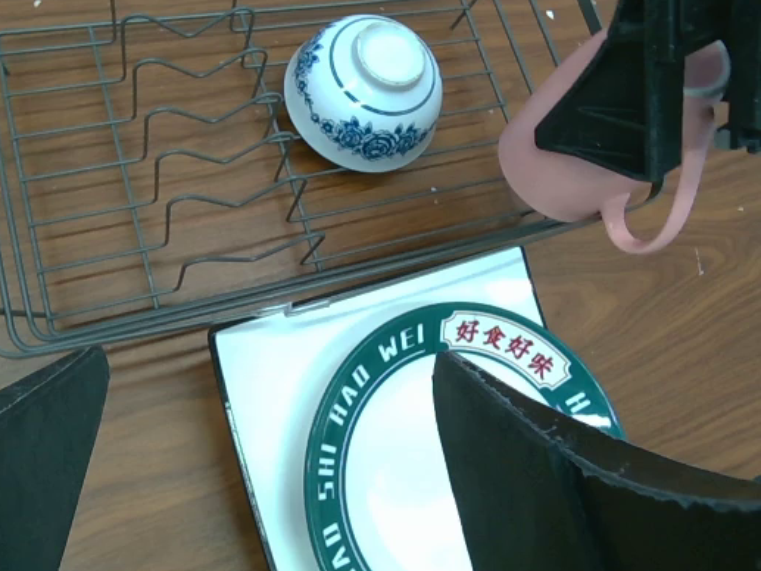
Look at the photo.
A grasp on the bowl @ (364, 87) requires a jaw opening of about 109 millimetres.
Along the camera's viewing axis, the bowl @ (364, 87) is 372 millimetres out.
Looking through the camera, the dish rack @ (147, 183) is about 398 millimetres away.
